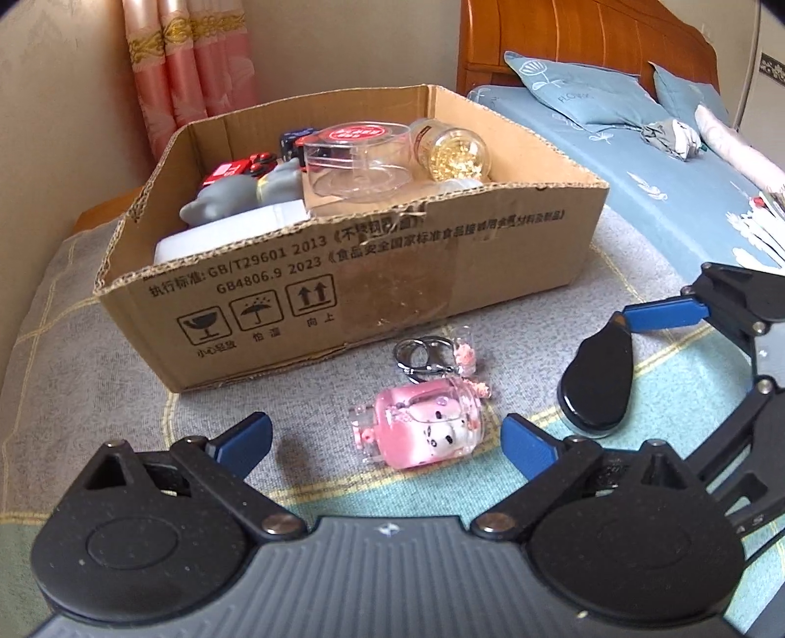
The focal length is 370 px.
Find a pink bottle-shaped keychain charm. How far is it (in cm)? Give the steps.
Location: (415, 424)
Edges: (409, 384), (426, 463)
Apparent span = √((426 - 409)² + (463 - 384)²) = 81 px
Actual span ≈ 3.2 cm
Distance from the camera = focal length × actual span / apparent span = 370 × 3.2 / 81 = 14.6 cm
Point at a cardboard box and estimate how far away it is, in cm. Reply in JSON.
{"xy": [317, 289], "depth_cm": 14.9}
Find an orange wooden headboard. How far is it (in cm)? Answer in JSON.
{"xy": [565, 38], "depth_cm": 91.3}
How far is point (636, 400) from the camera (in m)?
0.166
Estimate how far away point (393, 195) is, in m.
0.253
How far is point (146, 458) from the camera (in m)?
0.079
